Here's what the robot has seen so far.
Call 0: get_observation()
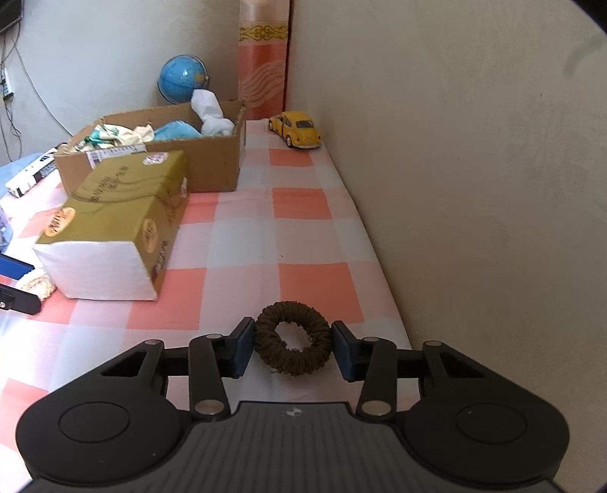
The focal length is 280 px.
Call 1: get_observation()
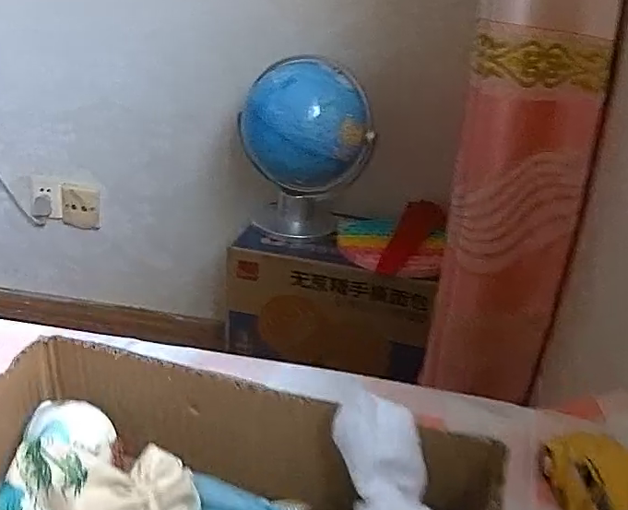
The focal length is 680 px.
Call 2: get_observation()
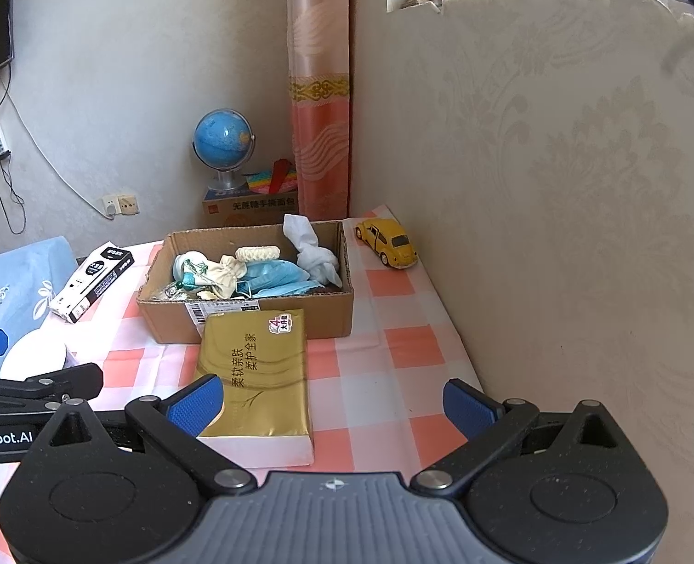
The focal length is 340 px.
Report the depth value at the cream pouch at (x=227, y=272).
Approx. 37.4 cm.
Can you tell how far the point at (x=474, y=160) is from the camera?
Approx. 31.5 cm.
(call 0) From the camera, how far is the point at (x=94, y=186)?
Approx. 18.6 cm.
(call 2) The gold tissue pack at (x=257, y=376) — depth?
Approx. 25.4 cm.
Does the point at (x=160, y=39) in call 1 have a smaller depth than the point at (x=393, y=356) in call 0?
No.
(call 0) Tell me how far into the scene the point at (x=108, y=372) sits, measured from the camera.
Approx. 6.6 cm.
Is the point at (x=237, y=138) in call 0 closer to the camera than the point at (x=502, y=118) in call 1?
Yes.
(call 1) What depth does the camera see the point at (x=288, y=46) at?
Approx. 116.8 cm.
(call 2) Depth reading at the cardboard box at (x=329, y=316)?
Approx. 34.4 cm.
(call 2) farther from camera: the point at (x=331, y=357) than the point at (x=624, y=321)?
Yes.
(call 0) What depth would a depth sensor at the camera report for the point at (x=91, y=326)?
Approx. 16.5 cm.
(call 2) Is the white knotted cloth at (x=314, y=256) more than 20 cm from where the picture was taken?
Yes.
